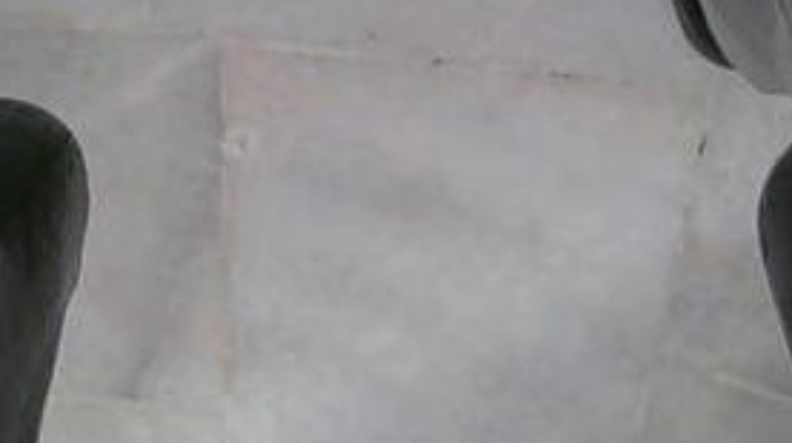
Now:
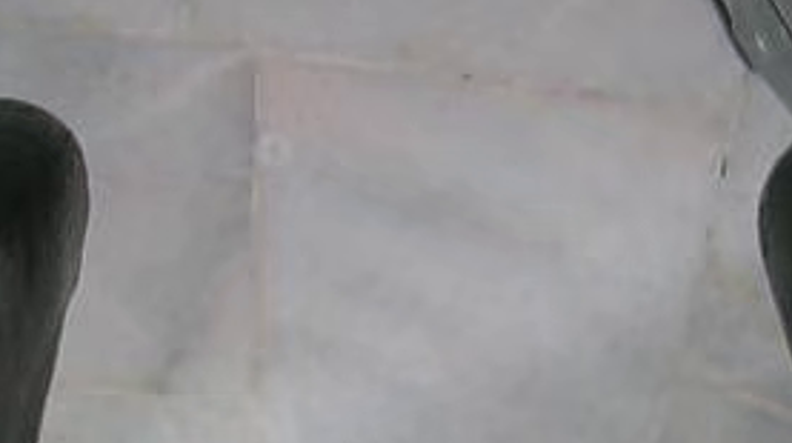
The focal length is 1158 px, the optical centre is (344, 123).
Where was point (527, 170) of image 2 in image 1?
[502, 155]
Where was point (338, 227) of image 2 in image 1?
[310, 220]
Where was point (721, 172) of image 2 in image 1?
[699, 151]
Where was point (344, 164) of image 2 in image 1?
[315, 155]
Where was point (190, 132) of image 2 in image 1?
[154, 128]
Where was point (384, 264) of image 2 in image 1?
[358, 257]
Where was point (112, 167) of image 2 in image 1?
hidden
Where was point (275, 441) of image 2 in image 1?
out of view
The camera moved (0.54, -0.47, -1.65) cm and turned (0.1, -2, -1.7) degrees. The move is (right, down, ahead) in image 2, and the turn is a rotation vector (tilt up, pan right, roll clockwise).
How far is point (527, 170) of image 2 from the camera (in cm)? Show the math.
In image 1: (502, 155)
Lens distortion: small
Corrected for the turn = (502, 155) rotated by (-0.1, 2, 1.7) degrees = (542, 163)
Disparity in x = 542 - 527 = 15 px
Pixels from centre = 542 - 344 = 198 px
Depth = (focal length * move right - pixels from centre * move ahead) / disparity = (1158 * 0.54 - 198 * (-1.65)) / 15 = (625.32 - (-326.7)) / 15 = 952.02 / 15 = 63.5 cm
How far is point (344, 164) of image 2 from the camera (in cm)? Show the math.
In image 1: (315, 155)
Lens distortion: small
Corrected for the turn = (315, 155) rotated by (-0.1, 2, 1.7) degrees = (354, 157)
Disparity in x = 354 - 344 = 10 px
Pixels from centre = 354 - 344 = 10 px
Depth = (focal length * move right - pixels from centre * move ahead) / disparity = (1158 * 0.54 - 10 * (-1.65)) / 10 = (625.32 - (-16.5)) / 10 = 641.82 / 10 = 64.2 cm
